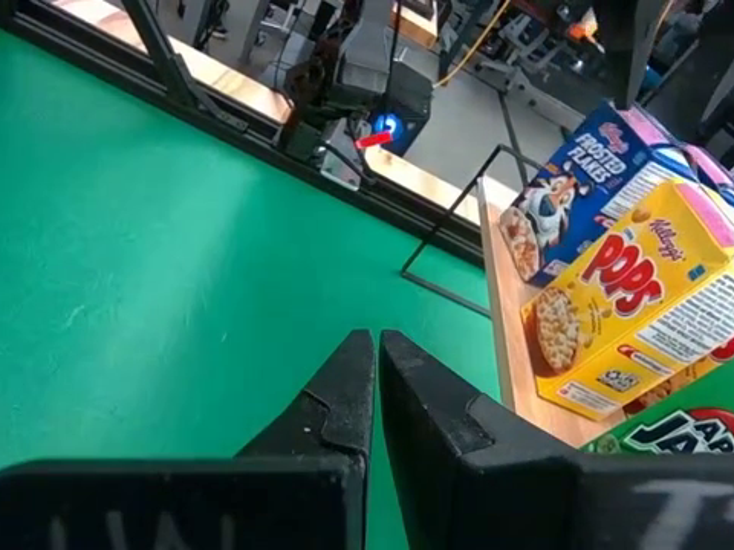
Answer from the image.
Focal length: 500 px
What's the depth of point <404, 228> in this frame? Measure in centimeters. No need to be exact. 63 cm.
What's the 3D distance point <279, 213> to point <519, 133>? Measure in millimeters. 3729 mm.
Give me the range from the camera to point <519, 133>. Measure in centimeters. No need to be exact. 390 cm.
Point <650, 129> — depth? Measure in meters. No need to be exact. 0.34 m.
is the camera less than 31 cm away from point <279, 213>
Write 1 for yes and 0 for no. 0
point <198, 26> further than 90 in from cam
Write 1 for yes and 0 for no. 0
